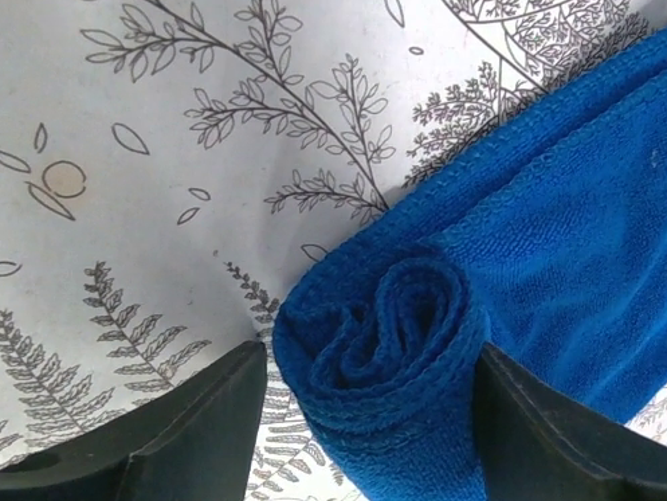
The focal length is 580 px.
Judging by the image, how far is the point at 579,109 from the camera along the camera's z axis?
157 millimetres

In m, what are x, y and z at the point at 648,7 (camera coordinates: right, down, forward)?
(0.091, -0.070, 0.162)

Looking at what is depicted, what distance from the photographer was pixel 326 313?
0.144 m

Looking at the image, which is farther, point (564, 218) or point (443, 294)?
point (564, 218)

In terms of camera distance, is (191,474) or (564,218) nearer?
(191,474)

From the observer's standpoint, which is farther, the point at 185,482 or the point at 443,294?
the point at 443,294

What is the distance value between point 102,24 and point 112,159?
24 millimetres

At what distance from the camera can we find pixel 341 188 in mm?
141

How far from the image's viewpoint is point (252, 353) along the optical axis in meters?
0.139

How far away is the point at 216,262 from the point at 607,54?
0.124m

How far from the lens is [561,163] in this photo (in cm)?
15.6

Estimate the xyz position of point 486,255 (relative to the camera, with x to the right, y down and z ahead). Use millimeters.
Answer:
(42, 2, 155)

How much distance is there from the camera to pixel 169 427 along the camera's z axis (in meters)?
0.089

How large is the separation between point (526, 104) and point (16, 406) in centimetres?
14.5

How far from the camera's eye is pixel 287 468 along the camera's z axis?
17.6 cm

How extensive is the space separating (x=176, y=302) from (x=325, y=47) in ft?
0.214

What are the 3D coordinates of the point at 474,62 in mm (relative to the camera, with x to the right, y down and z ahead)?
(35, -47, 143)

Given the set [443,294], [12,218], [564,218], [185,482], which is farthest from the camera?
[564,218]

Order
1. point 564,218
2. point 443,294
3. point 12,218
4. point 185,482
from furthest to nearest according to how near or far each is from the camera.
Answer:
point 564,218 → point 443,294 → point 12,218 → point 185,482

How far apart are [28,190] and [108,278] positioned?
2.4cm

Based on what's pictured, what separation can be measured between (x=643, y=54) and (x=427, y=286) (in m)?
0.093

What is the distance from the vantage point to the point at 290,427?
0.169 meters

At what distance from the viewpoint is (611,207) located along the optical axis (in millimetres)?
173
